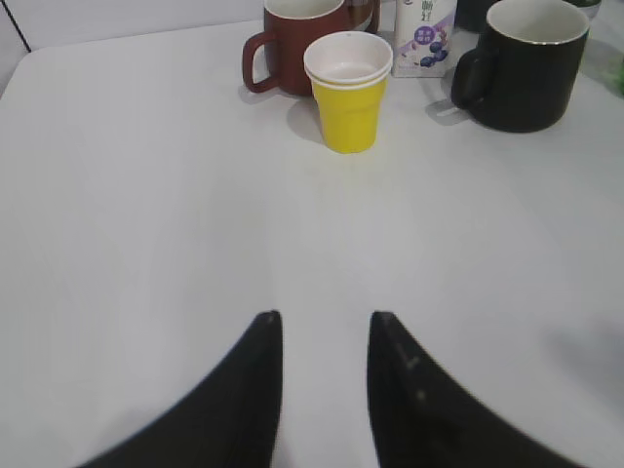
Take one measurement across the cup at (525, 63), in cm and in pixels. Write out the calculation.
Physical span: about 8.4 cm
Opposite edges: (476, 48), (574, 78)
Apparent span = sqrt((574 - 476)^2 + (78 - 48)^2) = 102 px
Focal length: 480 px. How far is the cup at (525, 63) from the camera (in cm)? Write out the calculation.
Depth = focal length * physical span / apparent span = 480 * 8.4 / 102 = 39.5 cm
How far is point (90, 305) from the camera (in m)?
0.339
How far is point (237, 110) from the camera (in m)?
0.483
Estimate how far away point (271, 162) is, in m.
0.426
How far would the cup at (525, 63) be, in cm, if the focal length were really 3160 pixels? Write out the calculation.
Depth = focal length * physical span / apparent span = 3160 * 8.4 / 102 = 260.2 cm
